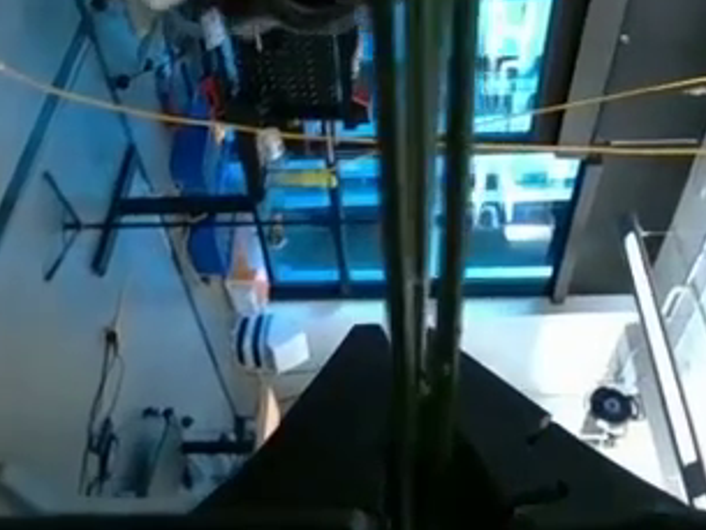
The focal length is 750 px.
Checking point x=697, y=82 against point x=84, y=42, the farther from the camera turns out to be point x=697, y=82.
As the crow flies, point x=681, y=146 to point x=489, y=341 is 1.9 m.
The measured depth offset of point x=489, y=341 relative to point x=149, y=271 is 1.6 m.
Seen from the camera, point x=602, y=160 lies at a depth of 4.6 m.
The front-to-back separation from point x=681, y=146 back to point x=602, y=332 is 0.9 m.
